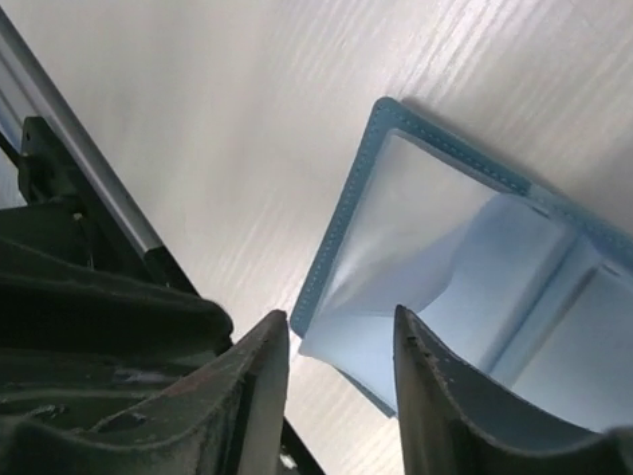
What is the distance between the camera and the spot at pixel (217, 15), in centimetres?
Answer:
Maybe 23.2 centimetres.
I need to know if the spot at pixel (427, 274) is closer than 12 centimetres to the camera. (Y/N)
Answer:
N.
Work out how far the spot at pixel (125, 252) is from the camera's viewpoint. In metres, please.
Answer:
About 0.317 metres.
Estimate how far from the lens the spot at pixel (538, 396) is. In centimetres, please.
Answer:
Roughly 16.0 centimetres.
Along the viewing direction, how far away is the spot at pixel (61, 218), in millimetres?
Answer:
The depth is 329 millimetres.
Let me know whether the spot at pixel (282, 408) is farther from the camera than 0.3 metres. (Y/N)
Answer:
N.
